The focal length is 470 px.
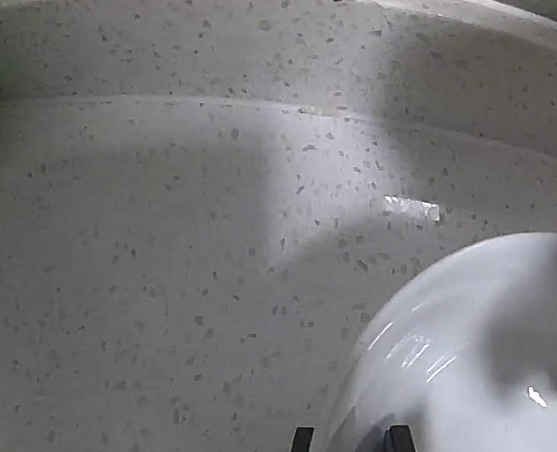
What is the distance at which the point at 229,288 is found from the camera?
6.45 inches

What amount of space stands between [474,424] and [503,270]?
0.049 meters

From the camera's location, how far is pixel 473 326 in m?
0.125

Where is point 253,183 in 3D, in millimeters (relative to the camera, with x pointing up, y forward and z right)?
(17, 185, -10)

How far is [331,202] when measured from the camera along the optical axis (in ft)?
0.597

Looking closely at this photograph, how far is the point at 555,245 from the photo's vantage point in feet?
0.372

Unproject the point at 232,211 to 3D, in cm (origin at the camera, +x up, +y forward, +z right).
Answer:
(0.6, 17.8, -1.7)

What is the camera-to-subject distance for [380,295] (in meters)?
0.165

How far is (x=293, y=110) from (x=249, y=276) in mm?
80

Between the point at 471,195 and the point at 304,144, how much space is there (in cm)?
7.2

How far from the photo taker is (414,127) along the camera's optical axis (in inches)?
7.95

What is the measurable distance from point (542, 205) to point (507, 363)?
9.3 centimetres

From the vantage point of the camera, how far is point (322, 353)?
0.154 meters

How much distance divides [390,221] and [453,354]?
0.066 meters

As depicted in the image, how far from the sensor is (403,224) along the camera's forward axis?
17.9 centimetres

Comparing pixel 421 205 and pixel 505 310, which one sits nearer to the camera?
pixel 505 310

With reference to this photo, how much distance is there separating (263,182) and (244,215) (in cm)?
1.7

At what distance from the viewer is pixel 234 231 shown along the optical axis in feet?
0.573

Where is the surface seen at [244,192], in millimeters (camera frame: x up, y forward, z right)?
(13, 182, -13)
